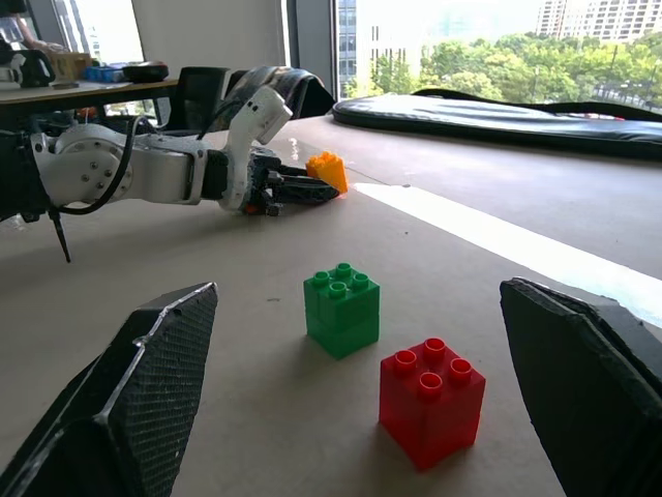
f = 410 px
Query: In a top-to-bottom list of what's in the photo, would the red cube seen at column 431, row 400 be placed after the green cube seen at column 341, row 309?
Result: Yes
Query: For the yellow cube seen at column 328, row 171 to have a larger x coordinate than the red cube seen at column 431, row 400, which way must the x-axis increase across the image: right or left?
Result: Left
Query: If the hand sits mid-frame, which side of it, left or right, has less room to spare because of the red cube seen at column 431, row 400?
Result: Right
